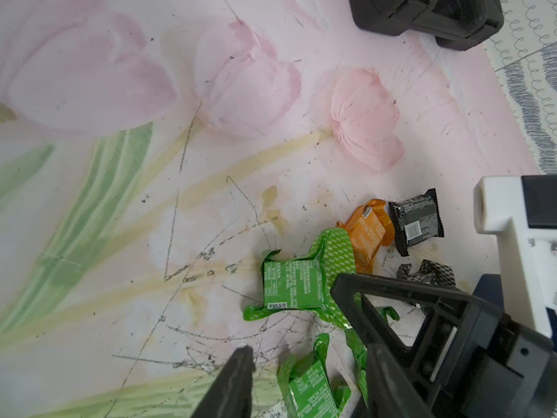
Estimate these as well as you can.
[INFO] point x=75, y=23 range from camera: 192 mm
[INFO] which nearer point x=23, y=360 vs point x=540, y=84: Point x=23, y=360
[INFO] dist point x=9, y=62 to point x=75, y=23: 42 mm
